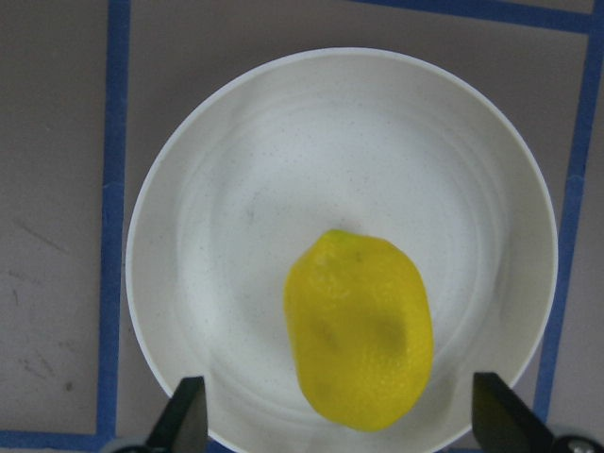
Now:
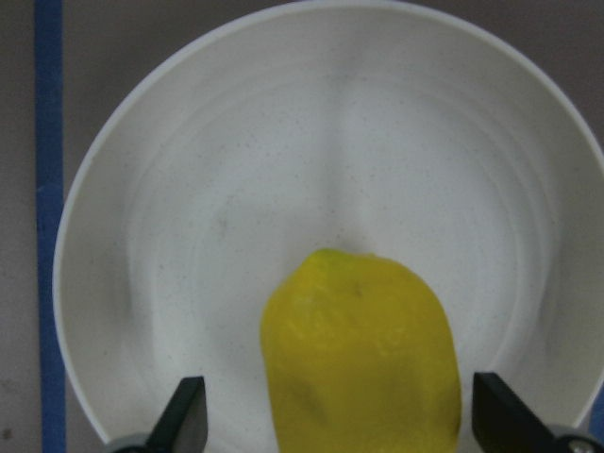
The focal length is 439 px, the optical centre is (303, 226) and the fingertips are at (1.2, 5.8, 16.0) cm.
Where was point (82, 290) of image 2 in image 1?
[144, 263]
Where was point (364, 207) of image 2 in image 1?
[360, 202]
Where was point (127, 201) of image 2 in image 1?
[179, 196]
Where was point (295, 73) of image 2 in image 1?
[309, 99]
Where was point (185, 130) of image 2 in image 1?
[224, 142]
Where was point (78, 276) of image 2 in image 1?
[142, 252]
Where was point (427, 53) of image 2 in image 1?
[407, 87]
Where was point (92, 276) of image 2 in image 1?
[152, 254]
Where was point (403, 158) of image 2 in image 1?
[390, 165]
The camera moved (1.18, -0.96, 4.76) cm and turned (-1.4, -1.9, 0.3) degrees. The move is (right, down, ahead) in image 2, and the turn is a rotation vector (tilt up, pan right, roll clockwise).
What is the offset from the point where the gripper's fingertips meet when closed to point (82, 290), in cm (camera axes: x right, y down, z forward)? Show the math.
Match in image 1: (144, 263)
Lens distortion: small
Corrected for the turn = (144, 263) rotated by (1.4, 1.9, -0.3) degrees = (161, 253)
Parallax in x = 161 - 82 = 79 px
Pixels from centre = 161 - 303 = -142 px
Depth = (focal length * move right - pixels from centre * move ahead) / parallax = (439 * 1.18 - (-142) * 4.76) / 79 = (518.02 - (-675.92)) / 79 = 1193.94 / 79 = 15.1 cm
Right of the camera = (x - centre x) * depth / focal length = (82 - 303) * 15.1 / 439 = -7.6 cm
Down from the camera = (y - centre y) * depth / focal length = (290 - 226) * 15.1 / 439 = 2.2 cm
Offset = (right, down, depth) - fingertips = (-7.6, 2.2, 15.1) - (1.2, 5.8, 16.0) = (-8.8, -3.6, -0.9) cm
Between the fingers? no
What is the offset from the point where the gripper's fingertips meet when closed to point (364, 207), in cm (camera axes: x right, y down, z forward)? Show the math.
Match in image 1: (360, 202)
Lens distortion: small
Corrected for the turn = (360, 202) rotated by (1.4, 1.9, -0.3) degrees = (375, 191)
Parallax in y = 191 - 207 = -16 px
Pixels from centre = 191 - 226 = -35 px
Depth = (focal length * move down - pixels from centre * move ahead) / parallax = (439 * (-0.96) - (-35) * 4.76) / (-16) = (-421.44 - (-166.6)) / (-16) = -254.84 / (-16) = 15.9 cm
Right of the camera = (x - centre x) * depth / focal length = (364 - 303) * 15.9 / 439 = 2.2 cm
Down from the camera = (y - centre y) * depth / focal length = (207 - 226) * 15.9 / 439 = -0.7 cm
Offset = (right, down, depth) - fingertips = (2.2, -0.7, 15.9) - (1.2, 5.8, 16.0) = (1.0, -6.5, -0.1) cm
Between the fingers? no
